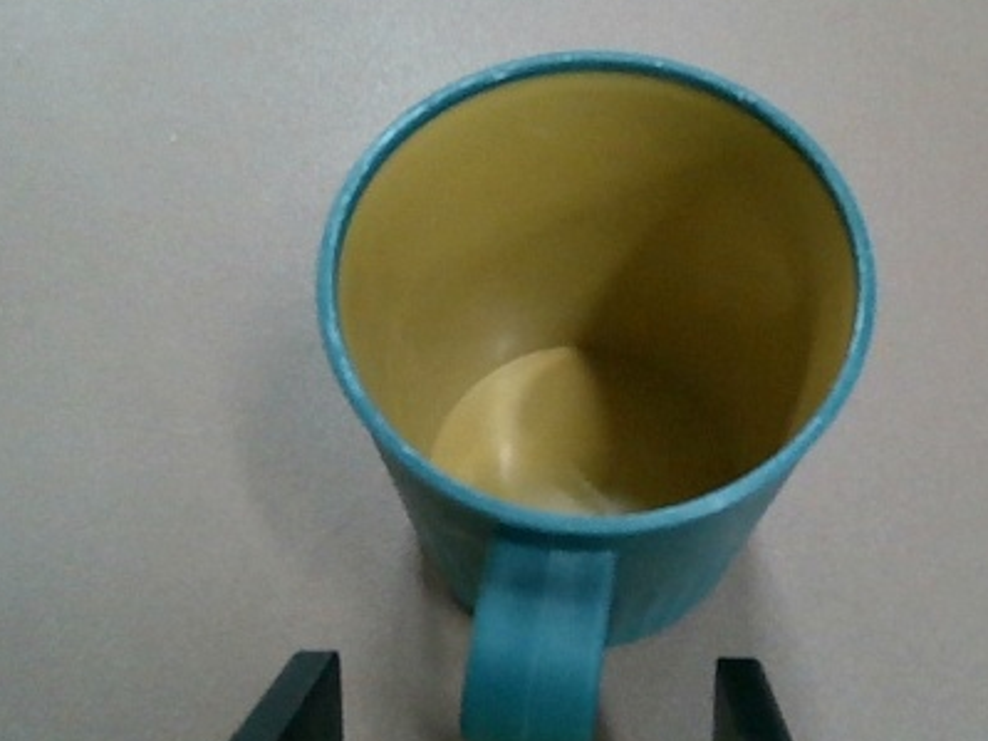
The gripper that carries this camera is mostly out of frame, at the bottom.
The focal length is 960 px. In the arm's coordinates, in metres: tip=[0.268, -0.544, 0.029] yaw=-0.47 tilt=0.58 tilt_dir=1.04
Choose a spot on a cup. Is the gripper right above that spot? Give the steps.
Cup: pixel (605, 261)
Where the gripper would land: (526, 732)
Offset right in the picture ≈ 0.016 m
Offset up in the picture ≈ 0.098 m
Picture right, in the arm's axes = (cos(yaw), sin(yaw)) = (cos(-0.47), sin(-0.47)) = (0.892, -0.453)
Picture up, in the arm's axes = (-sin(yaw), cos(yaw)) = (0.453, 0.892)
Move = offset right * picture right + offset up * picture up = 0.016 * (0.892, -0.453) + 0.098 * (0.453, 0.892) = (0.059, 0.080) m
Target = tip + move = (0.268, -0.544) + (0.059, 0.080) = (0.327, -0.464) m
Distance to move = sqrt(0.059^2 + 0.080^2) = 0.099 m
Lined up (within 0.02 m)? 0.099 >= 0.02, so no
